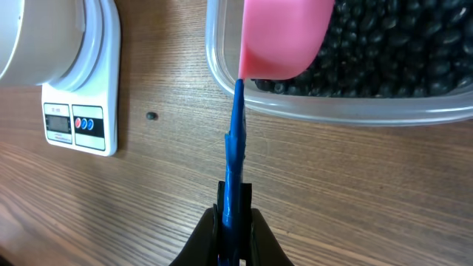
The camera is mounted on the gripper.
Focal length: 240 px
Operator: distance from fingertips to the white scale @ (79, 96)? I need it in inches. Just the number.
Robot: 11.7
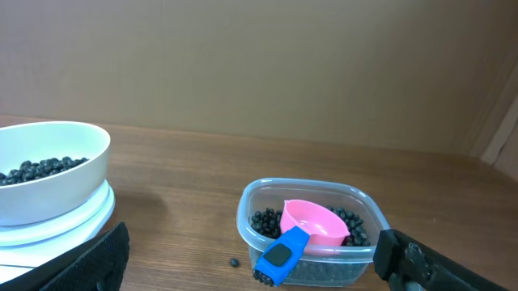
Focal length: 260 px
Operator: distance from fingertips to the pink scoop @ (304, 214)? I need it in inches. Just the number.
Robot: 9.7
